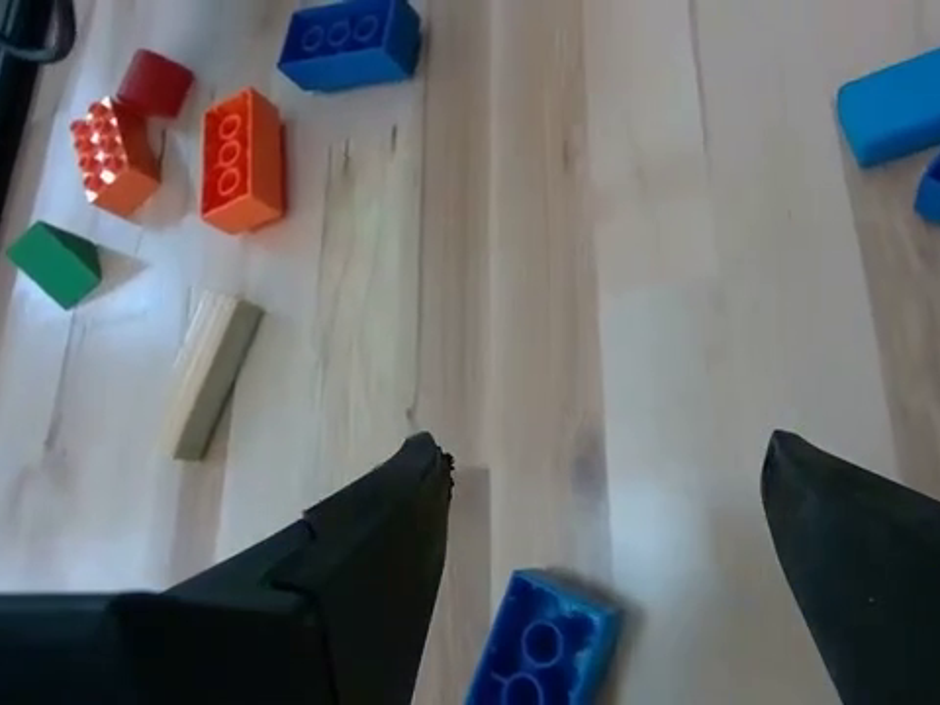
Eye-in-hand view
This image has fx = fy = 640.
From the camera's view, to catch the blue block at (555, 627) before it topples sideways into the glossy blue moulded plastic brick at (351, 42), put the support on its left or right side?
left
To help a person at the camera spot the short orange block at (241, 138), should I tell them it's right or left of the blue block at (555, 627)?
left
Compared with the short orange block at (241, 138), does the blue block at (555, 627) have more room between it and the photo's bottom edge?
no
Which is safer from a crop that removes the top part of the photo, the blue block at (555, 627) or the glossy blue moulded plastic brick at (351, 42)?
the blue block
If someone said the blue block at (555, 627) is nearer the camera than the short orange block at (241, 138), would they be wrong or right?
right
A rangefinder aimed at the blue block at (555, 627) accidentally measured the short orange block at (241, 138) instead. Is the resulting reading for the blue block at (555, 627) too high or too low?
too high
